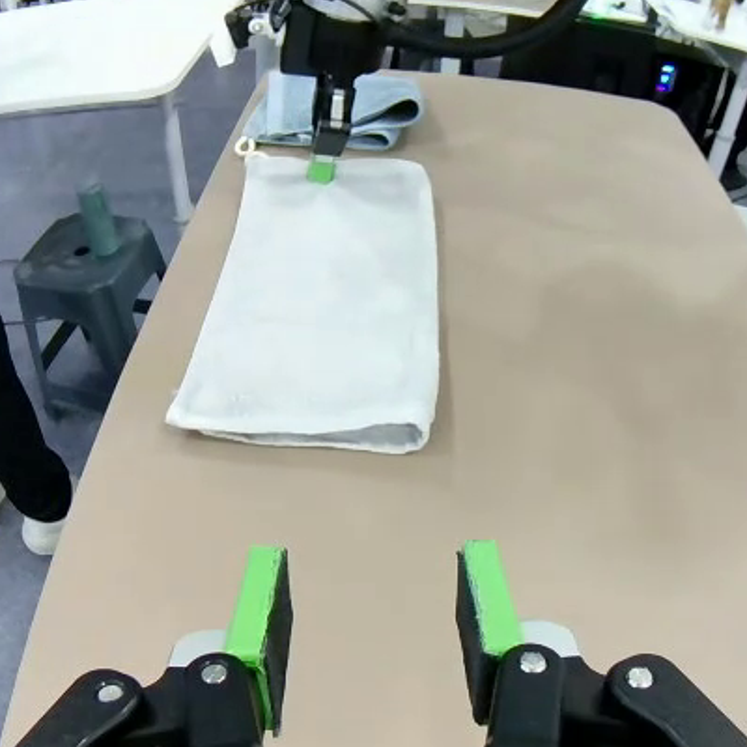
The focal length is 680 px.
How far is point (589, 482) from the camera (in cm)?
45.0
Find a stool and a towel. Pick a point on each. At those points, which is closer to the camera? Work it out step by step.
Stool: at (70, 286), depth ≈ 127.3 cm
Towel: at (314, 353), depth ≈ 51.9 cm
Depths: 51.9 < 127.3
Closer to the camera: towel
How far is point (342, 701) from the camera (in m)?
0.350
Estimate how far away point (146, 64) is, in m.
0.933
